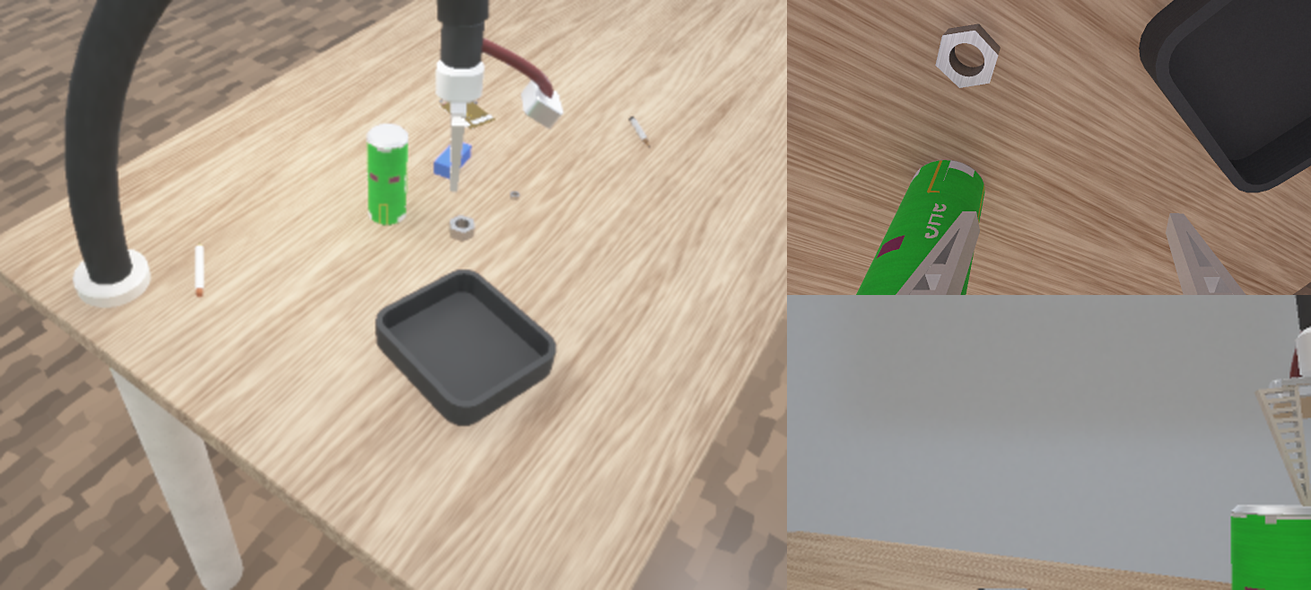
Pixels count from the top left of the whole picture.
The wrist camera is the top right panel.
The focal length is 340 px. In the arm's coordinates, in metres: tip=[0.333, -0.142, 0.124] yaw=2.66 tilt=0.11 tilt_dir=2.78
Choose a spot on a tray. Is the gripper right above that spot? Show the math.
Tray: pixel (1263, 68)
Going straight down, the gripper lands at: (1052, 78)
Offset right in the picture: about 0.148 m
Offset up in the picture: about 0.003 m
Picture right, in the arm's axes = (cos(yaw), sin(yaw)) = (cos(2.66), sin(2.66)) = (-0.886, 0.463)
Picture up, in the arm's axes = (-sin(yaw), cos(yaw)) = (-0.463, -0.886)
Move = offset right * picture right + offset up * picture up = 0.148 * (-0.886, 0.463) + 0.003 * (-0.463, -0.886) = (-0.133, 0.066) m
Target = tip + move = (0.333, -0.142) + (-0.133, 0.066) = (0.200, -0.076) m
Distance to move = sqrt((-0.133)^2 + 0.066^2) = 0.148 m
Lined up (within 0.02 m)? 0.148 >= 0.02, so no
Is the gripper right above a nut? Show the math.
Nut: pixel (962, 70)
Going straight down, the gripper lands at: (1052, 78)
Offset right in the picture: about -0.055 m
Offset up in the picture: about 0.011 m
Picture right, in the arm's axes = (cos(yaw), sin(yaw)) = (cos(2.66), sin(2.66)) = (-0.886, 0.463)
Picture up, in the arm's axes = (-sin(yaw), cos(yaw)) = (-0.463, -0.886)
Move = offset right * picture right + offset up * picture up = -0.055 * (-0.886, 0.463) + 0.011 * (-0.463, -0.886) = (0.044, -0.035) m
Target = tip + move = (0.333, -0.142) + (0.044, -0.035) = (0.377, -0.177) m
Distance to move = sqrt(0.044^2 + (-0.035)^2) = 0.056 m
Lined up (within 0.02 m)? 0.056 >= 0.02, so no
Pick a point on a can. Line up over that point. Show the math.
Can: pixel (923, 223)
Going straight down, the gripper lands at: (1052, 78)
Offset right in the picture: about -0.077 m
Offset up in the picture: about -0.057 m
Picture right, in the arm's axes = (cos(yaw), sin(yaw)) = (cos(2.66), sin(2.66)) = (-0.886, 0.463)
Picture up, in the arm's axes = (-sin(yaw), cos(yaw)) = (-0.463, -0.886)
Move = offset right * picture right + offset up * picture up = -0.077 * (-0.886, 0.463) + (-0.057) * (-0.463, -0.886) = (0.095, 0.015) m
Target = tip + move = (0.333, -0.142) + (0.095, 0.015) = (0.428, -0.127) m
Distance to move = sqrt(0.095^2 + 0.015^2) = 0.096 m
Already lined up (within 0.02 m)? 0.096 >= 0.02, so no
